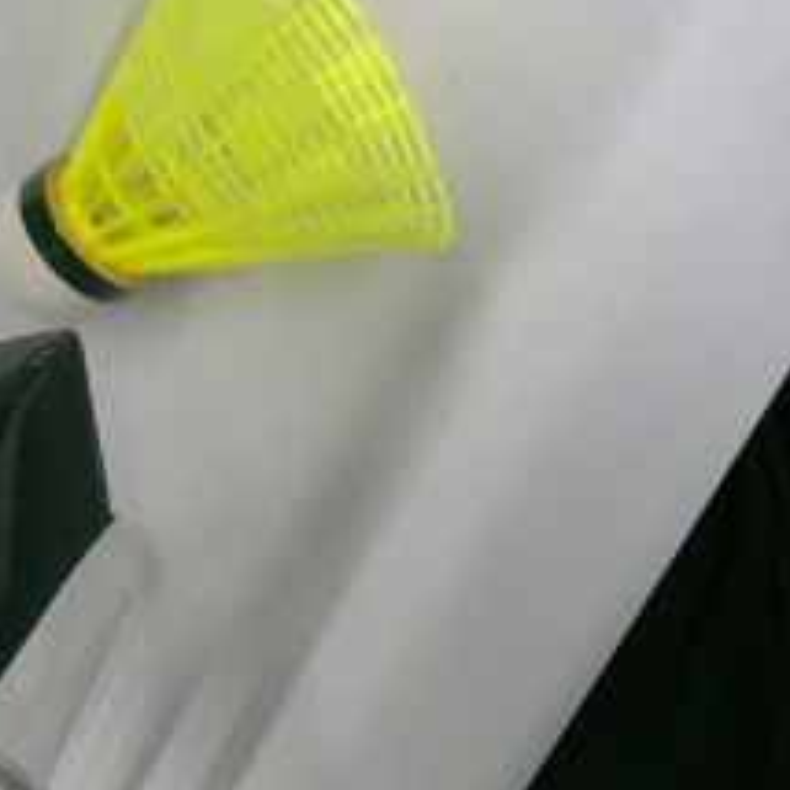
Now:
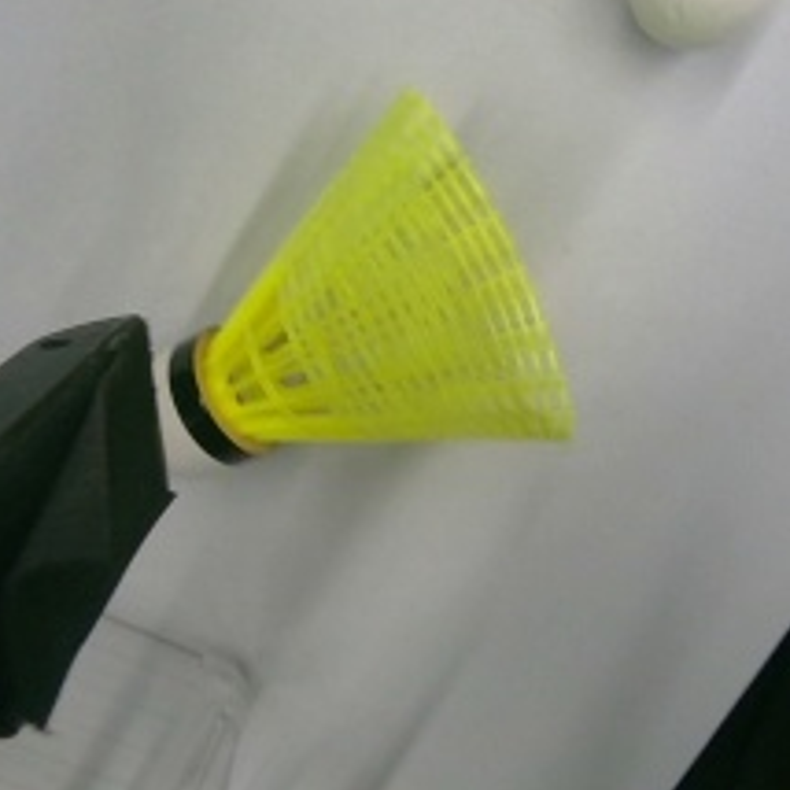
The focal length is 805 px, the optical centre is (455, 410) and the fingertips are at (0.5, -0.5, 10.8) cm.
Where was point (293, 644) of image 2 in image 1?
[195, 514]
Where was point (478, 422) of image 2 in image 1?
[366, 246]
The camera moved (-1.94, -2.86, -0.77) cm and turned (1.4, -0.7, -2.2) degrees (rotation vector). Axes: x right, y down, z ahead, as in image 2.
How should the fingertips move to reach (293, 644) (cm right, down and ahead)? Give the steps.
Match in image 1: (195, 514)
Lens distortion: small
With the camera's turn undone = (195, 514) rotated by (-1.4, 0.7, 2.2) degrees = (201, 524)
Shift in y = 524 - 644 = -120 px
Pixels from centre = 524 - 410 = 114 px
Depth = (focal length * move down - pixels from centre * move ahead) / shift = (805 * (-2.86) - 114 * (-0.77)) / (-120) = (-2302.3 - (-87.78)) / (-120) = -2214.52 / (-120) = 18.5 cm
Right of the camera = (x - centre x) * depth / focal length = (293 - 455) * 18.5 / 805 = -3.7 cm
Down from the camera = (y - centre y) * depth / focal length = (644 - 410) * 18.5 / 805 = 5.4 cm
From the fingertips = (right, down, depth) - fingertips = (-3.7, 5.4, 18.5) - (0.5, -0.5, 10.8) = (-4.2, 5.9, 7.7) cm
Between the fingers? no
